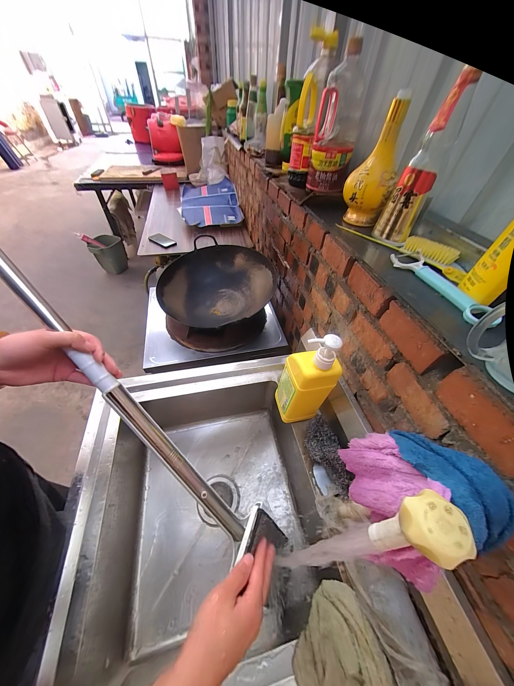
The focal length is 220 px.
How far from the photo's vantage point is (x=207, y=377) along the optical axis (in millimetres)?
623

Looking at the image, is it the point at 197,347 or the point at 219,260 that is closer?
the point at 197,347

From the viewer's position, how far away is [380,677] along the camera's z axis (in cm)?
29.7

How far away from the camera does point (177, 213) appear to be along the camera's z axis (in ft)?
4.549

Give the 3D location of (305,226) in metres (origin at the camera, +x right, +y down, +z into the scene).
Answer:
(0.135, -0.327, 0.620)

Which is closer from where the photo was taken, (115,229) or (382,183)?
(382,183)

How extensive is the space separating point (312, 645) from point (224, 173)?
2.071m

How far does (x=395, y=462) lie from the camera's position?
285mm

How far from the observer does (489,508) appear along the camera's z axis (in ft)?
0.670

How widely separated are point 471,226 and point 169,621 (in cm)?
99.8

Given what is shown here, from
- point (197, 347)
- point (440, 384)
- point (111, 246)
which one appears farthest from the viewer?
point (111, 246)

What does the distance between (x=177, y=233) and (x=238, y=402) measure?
122.7 cm

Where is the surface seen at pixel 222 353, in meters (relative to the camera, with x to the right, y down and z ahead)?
(-0.127, 0.038, 0.805)

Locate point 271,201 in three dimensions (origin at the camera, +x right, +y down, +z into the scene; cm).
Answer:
(5.4, -54.5, 85.2)

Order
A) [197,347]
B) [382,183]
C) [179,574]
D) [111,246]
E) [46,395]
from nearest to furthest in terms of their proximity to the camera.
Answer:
[382,183] → [179,574] → [197,347] → [46,395] → [111,246]

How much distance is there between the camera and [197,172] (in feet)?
5.919

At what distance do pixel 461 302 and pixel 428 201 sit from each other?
0.723 feet

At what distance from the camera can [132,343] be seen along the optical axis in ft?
6.276

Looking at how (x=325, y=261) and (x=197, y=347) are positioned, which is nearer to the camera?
(x=325, y=261)

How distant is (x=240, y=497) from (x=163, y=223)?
5.247 ft

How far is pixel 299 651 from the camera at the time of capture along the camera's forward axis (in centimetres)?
32.8

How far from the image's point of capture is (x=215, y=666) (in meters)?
0.212

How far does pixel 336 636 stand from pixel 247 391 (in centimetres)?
45.9
